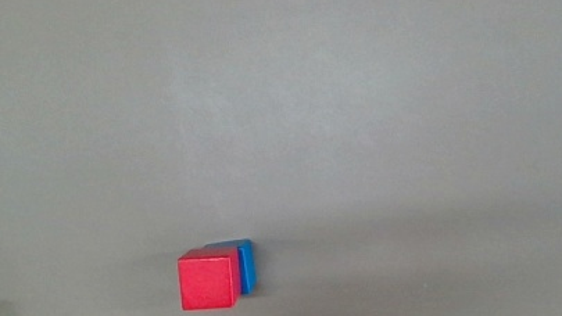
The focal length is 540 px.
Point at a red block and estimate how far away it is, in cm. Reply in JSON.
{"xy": [207, 270], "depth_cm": 49.3}
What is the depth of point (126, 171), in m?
0.58
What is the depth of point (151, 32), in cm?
56.4
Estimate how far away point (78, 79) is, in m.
0.57
